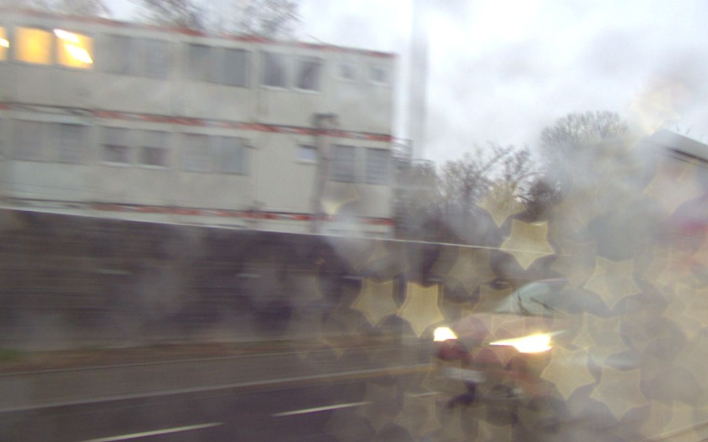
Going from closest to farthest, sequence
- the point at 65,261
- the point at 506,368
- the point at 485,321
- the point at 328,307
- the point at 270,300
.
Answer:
1. the point at 506,368
2. the point at 485,321
3. the point at 65,261
4. the point at 270,300
5. the point at 328,307

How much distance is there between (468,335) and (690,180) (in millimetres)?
32807

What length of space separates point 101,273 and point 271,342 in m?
3.21

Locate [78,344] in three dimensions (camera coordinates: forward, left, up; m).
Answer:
(10.11, 4.33, -1.87)

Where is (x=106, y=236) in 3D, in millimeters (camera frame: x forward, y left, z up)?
(10453, 3969, -248)

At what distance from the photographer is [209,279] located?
11570 mm

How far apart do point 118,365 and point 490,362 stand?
515 cm

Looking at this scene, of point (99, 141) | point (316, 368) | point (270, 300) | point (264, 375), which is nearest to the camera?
point (264, 375)

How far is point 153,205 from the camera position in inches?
819

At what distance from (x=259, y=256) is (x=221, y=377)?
3986mm

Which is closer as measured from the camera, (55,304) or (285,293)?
(55,304)

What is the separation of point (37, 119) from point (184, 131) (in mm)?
4303

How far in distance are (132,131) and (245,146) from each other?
11.6 ft

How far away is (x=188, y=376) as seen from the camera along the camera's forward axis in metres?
8.41

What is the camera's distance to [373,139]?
883 inches

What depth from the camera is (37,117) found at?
20.2 metres

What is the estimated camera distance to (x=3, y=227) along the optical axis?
31.2ft

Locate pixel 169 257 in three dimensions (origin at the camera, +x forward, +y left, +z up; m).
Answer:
(11.13, 3.17, -0.62)

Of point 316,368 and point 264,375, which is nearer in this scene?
point 264,375

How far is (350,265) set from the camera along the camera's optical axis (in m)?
13.6

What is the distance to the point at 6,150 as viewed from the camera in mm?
19923

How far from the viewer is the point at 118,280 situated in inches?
416

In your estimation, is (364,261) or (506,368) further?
(364,261)
